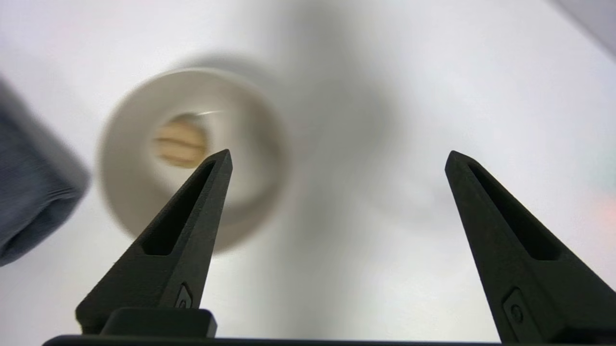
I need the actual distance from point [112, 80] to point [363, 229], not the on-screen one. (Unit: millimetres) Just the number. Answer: 240
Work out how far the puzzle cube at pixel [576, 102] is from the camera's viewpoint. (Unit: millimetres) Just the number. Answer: not in this picture
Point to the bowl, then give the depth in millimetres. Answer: [124, 191], 220 mm
